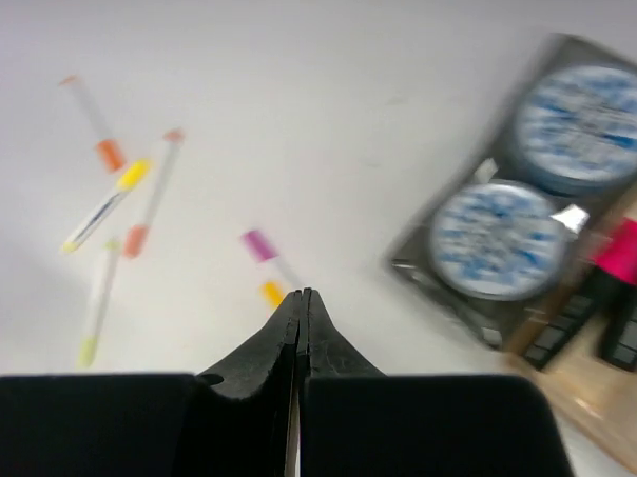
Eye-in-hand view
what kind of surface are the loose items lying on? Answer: They're lying on a plain, smooth white surface.
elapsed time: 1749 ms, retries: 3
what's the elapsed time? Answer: 1749 ms
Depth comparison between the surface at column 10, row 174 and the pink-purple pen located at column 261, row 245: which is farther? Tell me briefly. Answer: The surface at column 10, row 174 is deeper.
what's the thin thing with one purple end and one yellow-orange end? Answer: A pen or marker
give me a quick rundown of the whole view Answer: Several thin pens or markers with colourful ends are scattered over the left and middle of a white surface. On the right, a dark tray holds two round items with blue and white patterned tops, next to a light brown holder with dark objects in it, at least one with a bright pink end. Black gripper fingers fill the bottom of the frame, and the scene is a bit blurry.
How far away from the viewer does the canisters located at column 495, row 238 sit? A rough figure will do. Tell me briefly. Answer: Somewhere near 22 centimetres.
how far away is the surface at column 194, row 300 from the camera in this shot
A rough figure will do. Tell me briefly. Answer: The depth is 36 centimetres.
